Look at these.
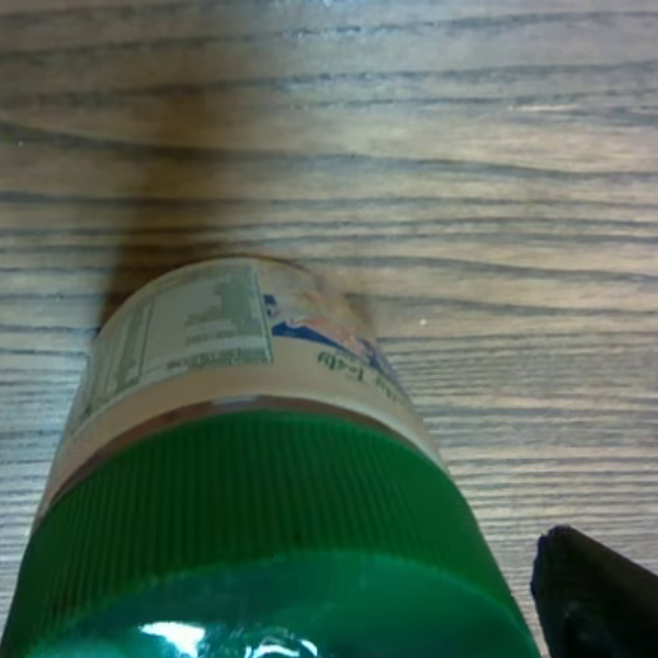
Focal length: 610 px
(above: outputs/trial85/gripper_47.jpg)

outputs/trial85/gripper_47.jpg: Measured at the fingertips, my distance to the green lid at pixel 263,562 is 3.4 cm.
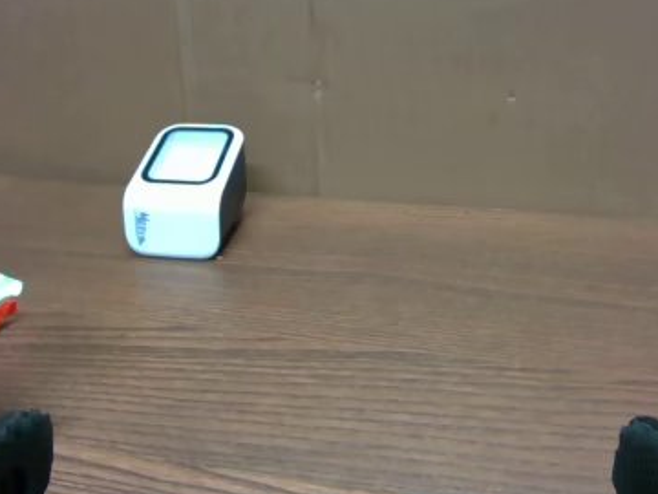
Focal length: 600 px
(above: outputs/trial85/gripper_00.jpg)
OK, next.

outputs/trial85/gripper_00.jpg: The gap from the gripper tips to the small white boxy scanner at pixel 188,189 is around 44.4 cm.
